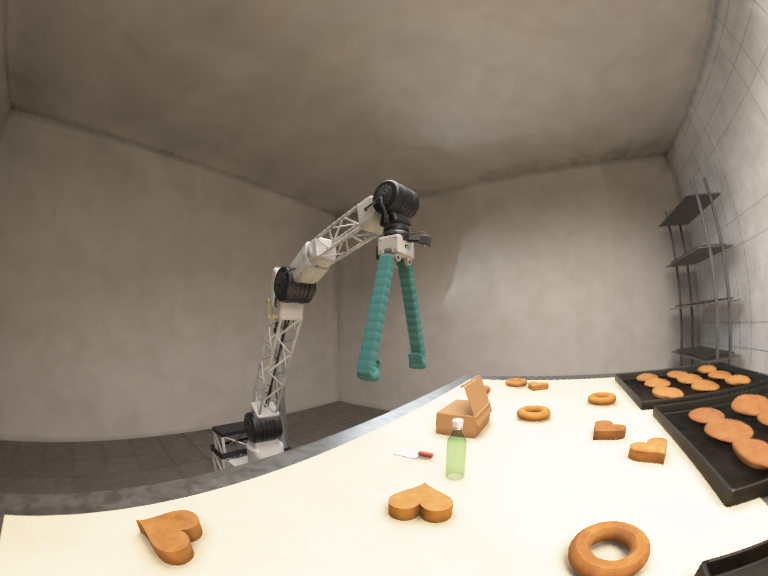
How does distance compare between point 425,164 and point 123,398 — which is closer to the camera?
point 123,398

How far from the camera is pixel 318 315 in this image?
4.505 m

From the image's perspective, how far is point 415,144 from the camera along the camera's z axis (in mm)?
2896

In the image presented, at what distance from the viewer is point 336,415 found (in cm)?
382.7

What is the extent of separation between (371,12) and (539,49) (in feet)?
4.058

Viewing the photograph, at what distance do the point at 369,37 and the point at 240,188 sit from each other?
2679 mm

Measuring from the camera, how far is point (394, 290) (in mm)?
4285

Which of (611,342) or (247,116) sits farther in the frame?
(611,342)

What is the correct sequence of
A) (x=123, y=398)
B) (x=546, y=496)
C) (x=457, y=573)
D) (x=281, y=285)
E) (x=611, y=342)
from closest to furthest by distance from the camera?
(x=457, y=573)
(x=546, y=496)
(x=281, y=285)
(x=123, y=398)
(x=611, y=342)

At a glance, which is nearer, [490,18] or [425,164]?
[490,18]

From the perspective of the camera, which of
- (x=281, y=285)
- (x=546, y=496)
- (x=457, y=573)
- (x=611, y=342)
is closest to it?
(x=457, y=573)

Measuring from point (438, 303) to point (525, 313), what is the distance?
117.3 centimetres

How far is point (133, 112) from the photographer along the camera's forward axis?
170.2 cm

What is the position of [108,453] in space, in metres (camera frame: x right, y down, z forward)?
(-2.507, 1.506, 1.485)

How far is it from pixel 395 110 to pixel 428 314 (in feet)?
8.535

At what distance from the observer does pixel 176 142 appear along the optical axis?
2.369 meters

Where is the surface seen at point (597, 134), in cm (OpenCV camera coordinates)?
(230.9, -166.0, 225.3)

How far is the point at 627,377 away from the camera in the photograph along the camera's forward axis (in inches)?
53.37

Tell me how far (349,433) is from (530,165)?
11.696 ft

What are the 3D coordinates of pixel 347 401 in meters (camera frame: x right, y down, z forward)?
(-0.604, 1.879, 4.562)

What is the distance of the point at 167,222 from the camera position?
258.3cm

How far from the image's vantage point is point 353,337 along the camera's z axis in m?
4.623

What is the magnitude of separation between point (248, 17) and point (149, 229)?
2346 millimetres
